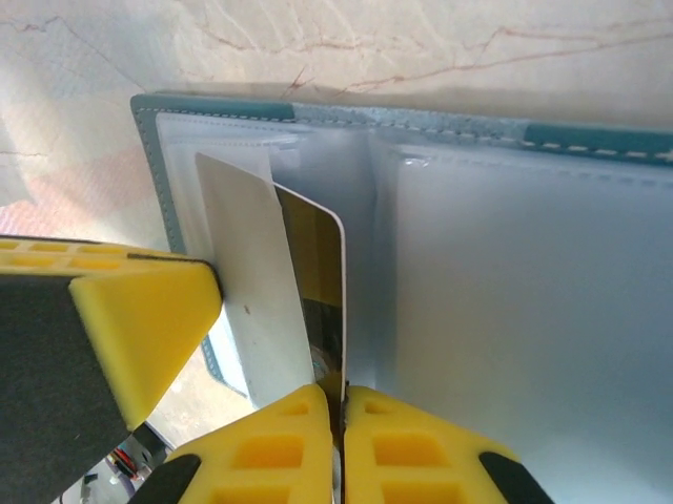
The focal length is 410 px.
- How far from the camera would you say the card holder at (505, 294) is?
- 7.1 centimeters
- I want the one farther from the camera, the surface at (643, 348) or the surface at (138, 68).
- the surface at (138, 68)
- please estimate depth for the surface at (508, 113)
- 6.0 centimeters
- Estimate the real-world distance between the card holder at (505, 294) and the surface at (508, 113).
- 3.0 centimeters
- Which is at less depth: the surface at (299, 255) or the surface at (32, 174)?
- the surface at (299, 255)
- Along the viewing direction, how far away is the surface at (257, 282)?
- 10.8 centimeters
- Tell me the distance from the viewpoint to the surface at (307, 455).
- 6.2 centimeters
